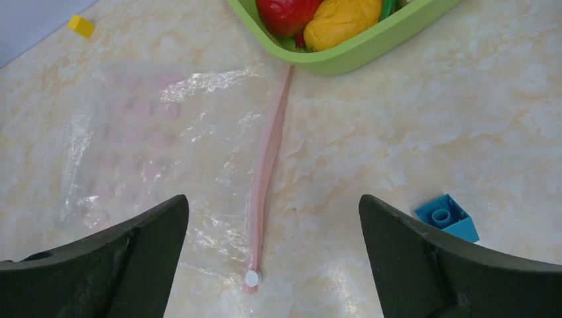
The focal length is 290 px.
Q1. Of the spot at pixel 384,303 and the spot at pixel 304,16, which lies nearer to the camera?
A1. The spot at pixel 384,303

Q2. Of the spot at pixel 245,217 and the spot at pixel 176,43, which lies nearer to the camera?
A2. The spot at pixel 245,217

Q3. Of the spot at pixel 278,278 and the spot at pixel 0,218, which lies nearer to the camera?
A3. The spot at pixel 278,278

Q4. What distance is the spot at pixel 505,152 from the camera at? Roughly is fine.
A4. 24 centimetres

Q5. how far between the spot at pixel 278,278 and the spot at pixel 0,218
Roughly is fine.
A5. 50 centimetres

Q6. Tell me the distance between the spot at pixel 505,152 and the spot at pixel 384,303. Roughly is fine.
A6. 21 centimetres

